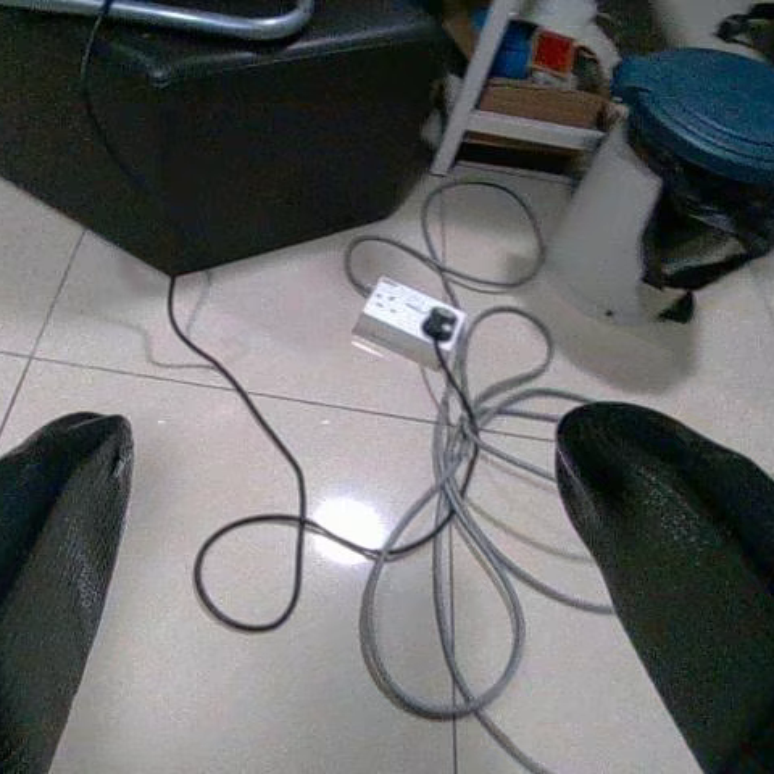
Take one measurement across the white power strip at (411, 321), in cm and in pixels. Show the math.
Physical size ≈ 9.2 cm
Endpoints: (398, 354), (423, 294)
Apparent size = √((423 − 398)² + (354 − 294)²) = 65 px
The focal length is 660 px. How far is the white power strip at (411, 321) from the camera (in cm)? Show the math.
Depth = focal length × physical size ÷ apparent size = 660 × 9.2 ÷ 65 = 93.4 cm
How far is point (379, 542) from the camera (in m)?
0.769
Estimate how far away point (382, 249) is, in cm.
103.6
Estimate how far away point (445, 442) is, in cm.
85.1
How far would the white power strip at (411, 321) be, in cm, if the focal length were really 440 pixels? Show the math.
Depth = focal length × physical size ÷ apparent size = 440 × 9.2 ÷ 65 = 62.3 cm
